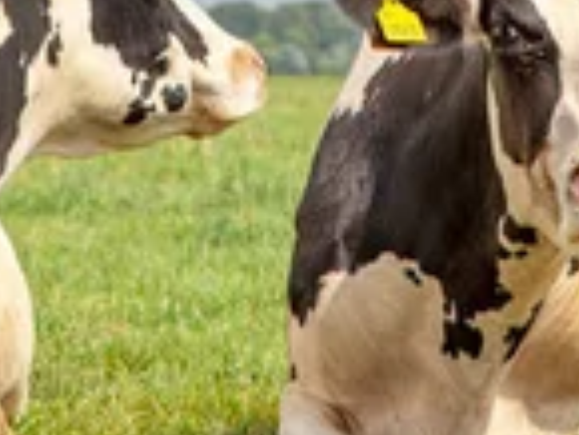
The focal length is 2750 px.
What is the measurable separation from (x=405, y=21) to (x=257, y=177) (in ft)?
50.9

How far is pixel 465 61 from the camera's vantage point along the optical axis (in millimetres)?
7033

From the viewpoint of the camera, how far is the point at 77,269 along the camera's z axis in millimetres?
14001

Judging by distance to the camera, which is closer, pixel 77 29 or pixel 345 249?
pixel 345 249

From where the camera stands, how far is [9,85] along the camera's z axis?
33.5ft

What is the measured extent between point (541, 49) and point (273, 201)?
13.5 metres

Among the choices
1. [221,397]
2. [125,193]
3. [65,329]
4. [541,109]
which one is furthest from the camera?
[125,193]

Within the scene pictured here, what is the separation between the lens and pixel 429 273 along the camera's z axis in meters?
7.05

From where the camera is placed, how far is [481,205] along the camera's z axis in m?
6.94

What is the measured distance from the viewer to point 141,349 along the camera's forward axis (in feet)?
35.0

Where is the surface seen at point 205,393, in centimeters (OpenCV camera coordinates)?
(-29, 60, 944)

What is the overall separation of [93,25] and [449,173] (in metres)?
3.67

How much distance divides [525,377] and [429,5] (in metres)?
1.04

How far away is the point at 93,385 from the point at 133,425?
3.52 ft

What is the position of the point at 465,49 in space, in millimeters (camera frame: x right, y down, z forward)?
(453, -432, 7067)

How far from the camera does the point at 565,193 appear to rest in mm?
6205

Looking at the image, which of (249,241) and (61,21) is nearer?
(61,21)

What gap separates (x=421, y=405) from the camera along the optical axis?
7252 mm

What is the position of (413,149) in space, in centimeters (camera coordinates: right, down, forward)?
(32, -18, 719)

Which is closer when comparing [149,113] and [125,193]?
[149,113]

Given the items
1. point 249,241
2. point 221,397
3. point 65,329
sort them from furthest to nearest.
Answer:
point 249,241, point 65,329, point 221,397

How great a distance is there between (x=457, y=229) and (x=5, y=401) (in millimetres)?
1877

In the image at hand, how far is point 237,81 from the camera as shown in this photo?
11112 mm
